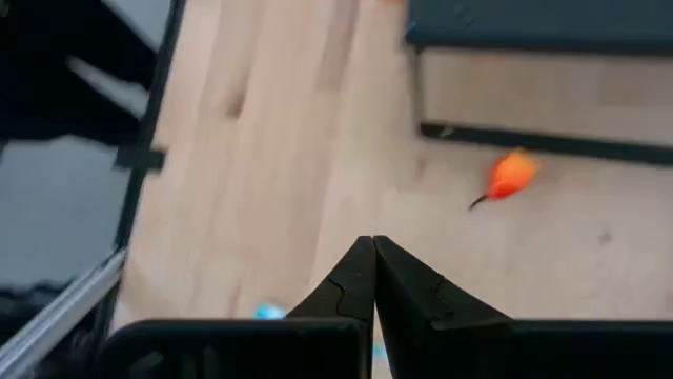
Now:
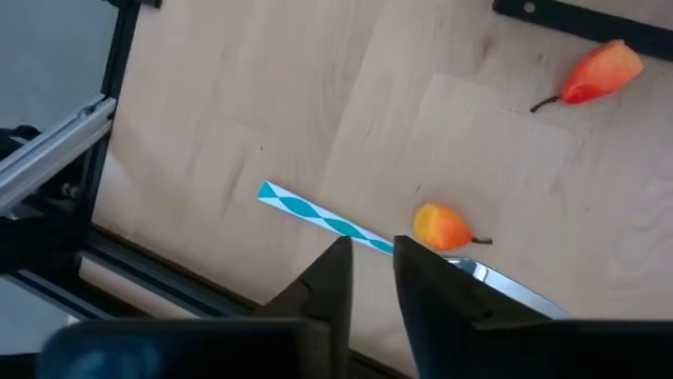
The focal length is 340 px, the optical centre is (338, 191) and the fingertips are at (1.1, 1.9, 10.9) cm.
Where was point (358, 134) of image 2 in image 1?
[333, 247]
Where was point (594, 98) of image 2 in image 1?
[513, 193]
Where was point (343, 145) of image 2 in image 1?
[323, 259]
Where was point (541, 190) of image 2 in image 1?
[496, 269]
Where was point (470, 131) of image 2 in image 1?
[424, 231]
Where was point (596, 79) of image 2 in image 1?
[507, 180]
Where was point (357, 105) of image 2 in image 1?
[329, 224]
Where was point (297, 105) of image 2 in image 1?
[280, 231]
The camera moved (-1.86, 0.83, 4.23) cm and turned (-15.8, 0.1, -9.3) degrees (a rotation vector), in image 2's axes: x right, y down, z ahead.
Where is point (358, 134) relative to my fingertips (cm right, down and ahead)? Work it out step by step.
Same point in image 1: (333, 247)
Lens distortion: small
With the camera's turn undone = (333, 247) rotated by (15.8, -0.1, 9.3) degrees = (331, 151)
Parallax in x = 331 - 358 = -27 px
Pixels from centre = 331 - 338 = -7 px
Depth = (focal length * move right - pixels from centre * move ahead) / parallax = (340 * (-1.86) - (-7) * 4.23) / (-27) = (-632.4 - (-29.61)) / (-27) = -602.79 / (-27) = 22.3 cm
Right of the camera = (x - centre x) * depth / focal length = (358 - 338) * 22.3 / 340 = 1.3 cm
Down from the camera = (y - centre y) * depth / focal length = (134 - 191) * 22.3 / 340 = -3.7 cm
Offset = (right, down, depth) - fingertips = (1.3, -3.7, 22.3) - (1.1, 1.9, 10.9) = (0.2, -5.6, 11.4) cm
Between the fingers? no
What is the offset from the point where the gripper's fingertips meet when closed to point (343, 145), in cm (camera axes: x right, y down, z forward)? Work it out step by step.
Same point in image 1: (323, 259)
Lens distortion: small
With the camera's turn undone = (323, 259) rotated by (15.8, -0.1, 9.3) degrees = (320, 161)
Parallax in x = 320 - 343 = -23 px
Pixels from centre = 320 - 338 = -18 px
Depth = (focal length * move right - pixels from centre * move ahead) / parallax = (340 * (-1.86) - (-18) * 4.23) / (-23) = (-632.4 - (-76.14)) / (-23) = -556.26 / (-23) = 24.2 cm
Right of the camera = (x - centre x) * depth / focal length = (343 - 338) * 24.2 / 340 = 0.4 cm
Down from the camera = (y - centre y) * depth / focal length = (145 - 191) * 24.2 / 340 = -3.3 cm
Offset = (right, down, depth) - fingertips = (0.4, -3.3, 24.2) - (1.1, 1.9, 10.9) = (-0.7, -5.2, 13.3) cm
Between the fingers? no
